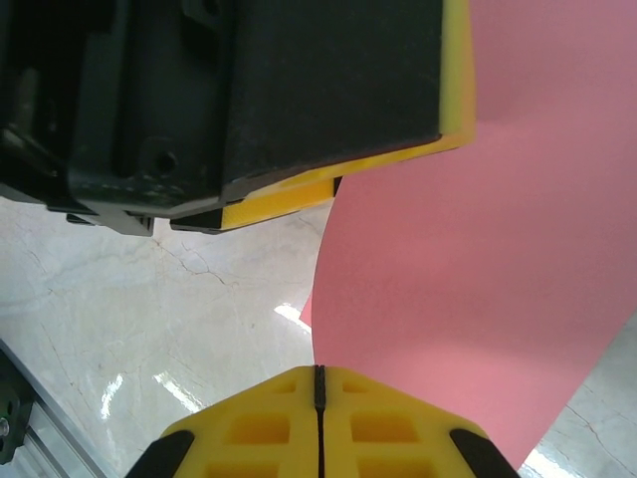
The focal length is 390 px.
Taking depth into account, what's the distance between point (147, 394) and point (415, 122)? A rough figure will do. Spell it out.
Nine inches.

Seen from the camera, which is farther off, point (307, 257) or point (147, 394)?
Point (147, 394).

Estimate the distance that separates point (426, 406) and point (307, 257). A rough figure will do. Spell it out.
Four inches.

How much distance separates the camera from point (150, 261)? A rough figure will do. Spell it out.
Nine inches.

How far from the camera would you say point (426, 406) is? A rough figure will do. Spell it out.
Three inches.

